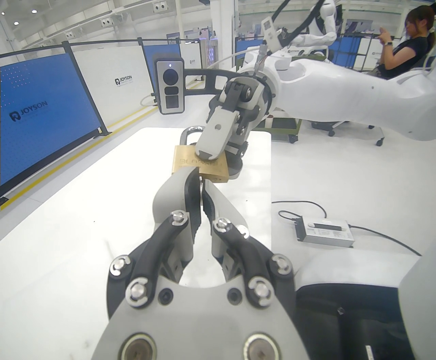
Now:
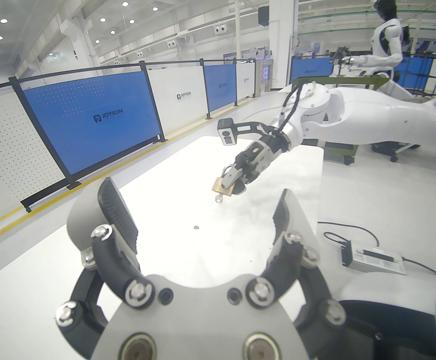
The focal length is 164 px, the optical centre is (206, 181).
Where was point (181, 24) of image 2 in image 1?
[115, 1]
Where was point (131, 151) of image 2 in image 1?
[67, 151]
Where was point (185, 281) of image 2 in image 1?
hidden
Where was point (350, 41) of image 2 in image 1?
[287, 22]
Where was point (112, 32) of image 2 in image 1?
[33, 11]
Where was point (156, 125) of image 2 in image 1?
[94, 117]
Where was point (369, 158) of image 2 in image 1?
[310, 135]
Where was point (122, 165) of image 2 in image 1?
[57, 169]
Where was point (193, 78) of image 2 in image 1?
[132, 59]
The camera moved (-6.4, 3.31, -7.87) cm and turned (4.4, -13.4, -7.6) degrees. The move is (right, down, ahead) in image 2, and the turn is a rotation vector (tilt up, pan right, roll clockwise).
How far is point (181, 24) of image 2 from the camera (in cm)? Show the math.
Same point in image 1: (115, 1)
Lens distortion: too large to triangulate
Depth: about 447.8 cm
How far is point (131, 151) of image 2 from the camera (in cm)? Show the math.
Same point in image 1: (67, 151)
Lens distortion: too large to triangulate
Depth: about 235.2 cm
